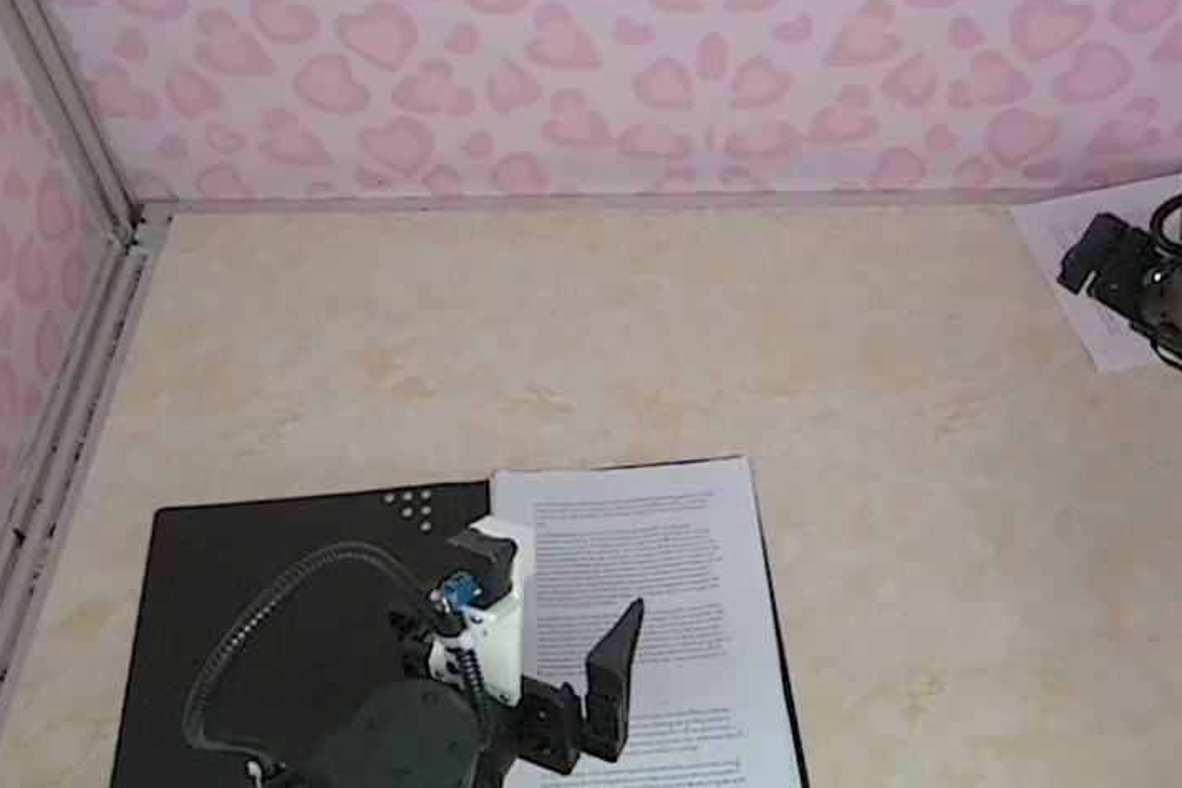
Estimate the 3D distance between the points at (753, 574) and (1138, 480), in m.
0.339
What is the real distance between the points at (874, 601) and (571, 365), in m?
0.335
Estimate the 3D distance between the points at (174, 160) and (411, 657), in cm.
72.9
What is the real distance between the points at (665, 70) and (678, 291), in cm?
20.6
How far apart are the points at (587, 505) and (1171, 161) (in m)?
0.689
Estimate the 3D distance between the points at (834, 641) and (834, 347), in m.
0.286
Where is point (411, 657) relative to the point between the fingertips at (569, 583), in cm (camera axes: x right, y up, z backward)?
-8.1, -2.5, 7.0
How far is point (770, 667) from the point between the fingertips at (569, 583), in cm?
24.4
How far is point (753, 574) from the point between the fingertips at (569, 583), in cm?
25.7
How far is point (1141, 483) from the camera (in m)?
1.031
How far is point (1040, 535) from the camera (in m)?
1.004
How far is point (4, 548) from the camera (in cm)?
104.7
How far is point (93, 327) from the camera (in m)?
1.198
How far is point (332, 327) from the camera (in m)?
1.144
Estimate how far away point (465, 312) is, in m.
1.149
